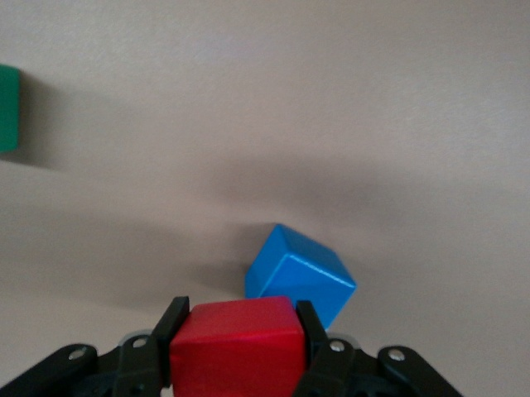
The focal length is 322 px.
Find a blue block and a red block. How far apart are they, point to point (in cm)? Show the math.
Blue block: at (300, 275), depth ≈ 18.4 cm
Red block: at (238, 346), depth ≈ 12.0 cm
Difference in the image plane ≈ 3.2 cm
Depth difference = 18.4 - 12.0 = 6.4 cm
Total distance = √(difference in the image plane² + depth difference²) = √(3.2² + 6.4²) = 7.2 cm
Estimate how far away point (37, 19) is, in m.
0.183
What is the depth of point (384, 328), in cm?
25.4
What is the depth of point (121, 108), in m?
0.199
